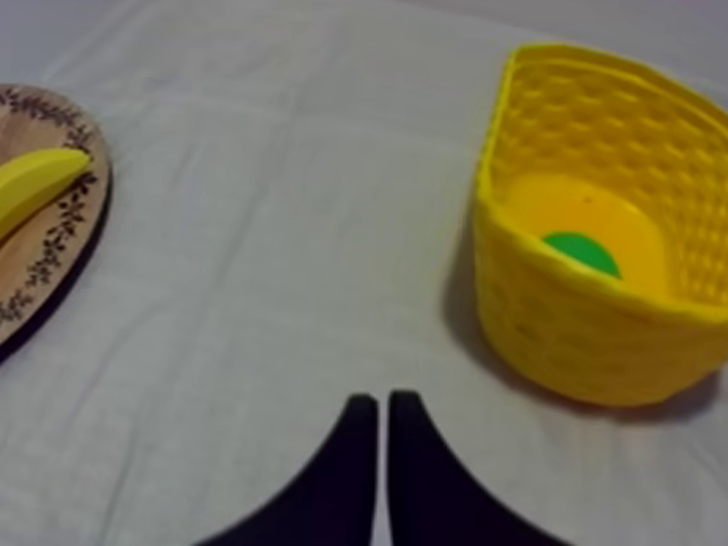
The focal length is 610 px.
### The point at (109, 468) nearer to the lens than the point at (708, 19)?
Yes

### From where this photo was taken, how far away is the basket seen at (602, 343)? Report lengths in inches. Just the number.
10.2

### Camera-to-point at (288, 468) range? Report lengths in inches. Just the number.
10.6

### i need the depth for the point at (101, 364)
Report lengths in inches. Just the number.
11.4

